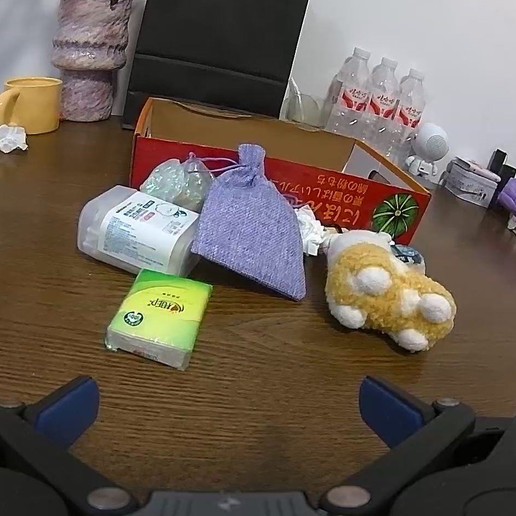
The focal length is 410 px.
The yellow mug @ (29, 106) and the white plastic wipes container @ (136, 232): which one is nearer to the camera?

Pretty sure it's the white plastic wipes container.

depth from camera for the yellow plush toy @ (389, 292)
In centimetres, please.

Roughly 27.4 centimetres.

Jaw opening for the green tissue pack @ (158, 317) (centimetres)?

4.9 centimetres, roughly.

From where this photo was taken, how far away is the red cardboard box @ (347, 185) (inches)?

I'd say 15.9 inches.

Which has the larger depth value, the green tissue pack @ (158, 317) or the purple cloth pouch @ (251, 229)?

Farther: the purple cloth pouch

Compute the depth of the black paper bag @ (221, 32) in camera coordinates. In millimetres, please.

It's about 567 millimetres away.

